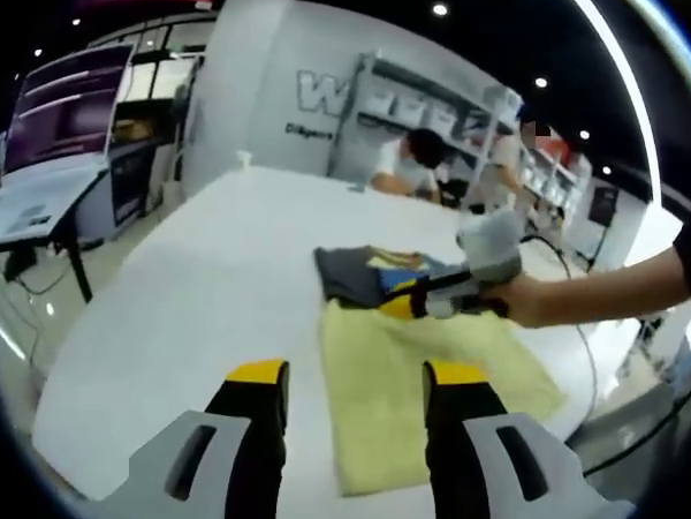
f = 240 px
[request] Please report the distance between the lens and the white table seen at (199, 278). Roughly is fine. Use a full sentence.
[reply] Along the camera's viewing axis, the white table seen at (199, 278) is 31 centimetres out.
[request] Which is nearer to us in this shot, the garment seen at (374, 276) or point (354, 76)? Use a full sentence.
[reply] Looking at the garment seen at (374, 276) and point (354, 76), what sits nearer the lens is the garment seen at (374, 276).
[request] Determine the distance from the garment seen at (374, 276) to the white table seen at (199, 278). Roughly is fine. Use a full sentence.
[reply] The 3D distance between the garment seen at (374, 276) and the white table seen at (199, 278) comes to 29 centimetres.
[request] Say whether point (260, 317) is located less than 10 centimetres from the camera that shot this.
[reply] no
